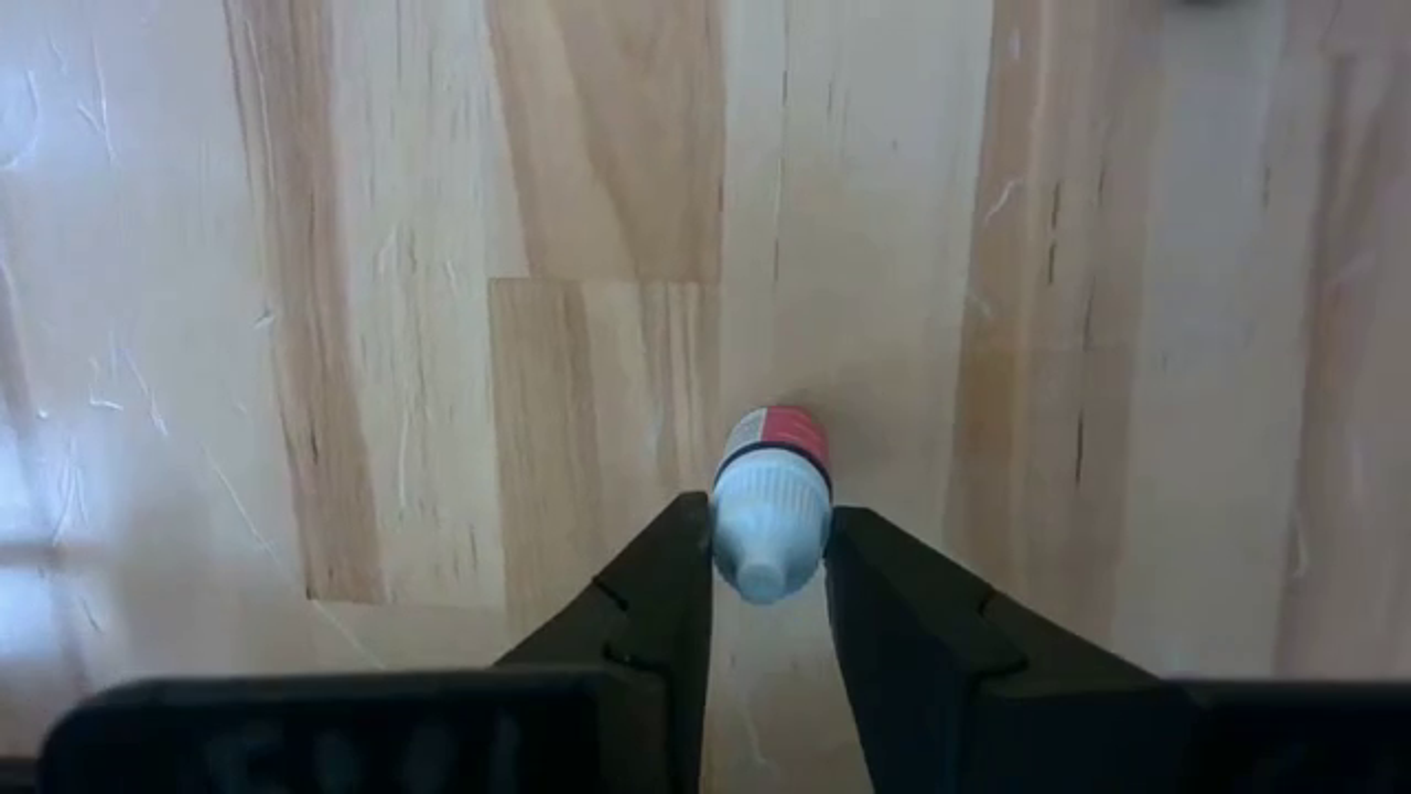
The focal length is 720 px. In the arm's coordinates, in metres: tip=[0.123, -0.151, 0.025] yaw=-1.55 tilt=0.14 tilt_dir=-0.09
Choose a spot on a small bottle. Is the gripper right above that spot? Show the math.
Small bottle: at (768, 503)
Going straight down, the gripper lands at: (777, 529)
Offset right in the image ≈ -0.002 m
Offset up in the image ≈ 0.007 m
Image right, in the arm's axes = (cos(yaw), sin(yaw)) = (cos(-1.55), sin(-1.55)) = (0.021, -1.000)
Image up, in the arm's axes = (-sin(yaw), cos(yaw)) = (1.000, 0.021)
Move = offset right × image right + offset up × image up = -0.002 × (0.021, -1.000) + 0.007 × (1.000, 0.021) = (0.007, 0.002) m
New position = tip + move = (0.123, -0.151) + (0.007, 0.002) = (0.130, -0.149) m
Length of the move = √(0.007² + 0.002²) = 0.007 m
Lined up (within 0.02 m)? 0.007 < 0.02, so yes
